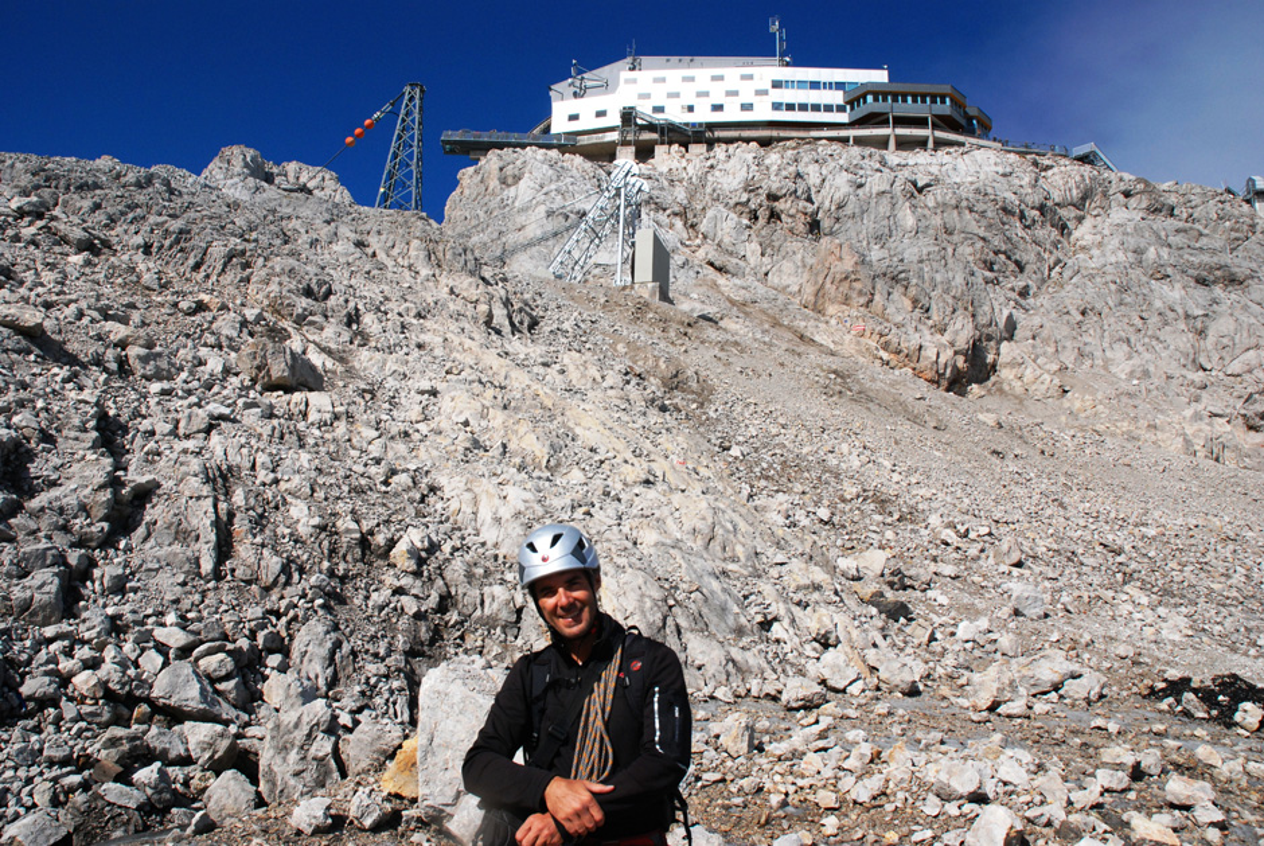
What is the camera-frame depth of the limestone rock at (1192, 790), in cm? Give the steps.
Opposite edges: (1164, 787), (1214, 799)
True size parallel to the image plane ≈ 36.8 cm
Size in the image = √((1214 − 1164)² + (799 − 787)²) = 51 px
Focal length ≈ 690 px
Depth = focal length × true size / size in the image = 690 × 36.8 / 51 = 497.9 cm
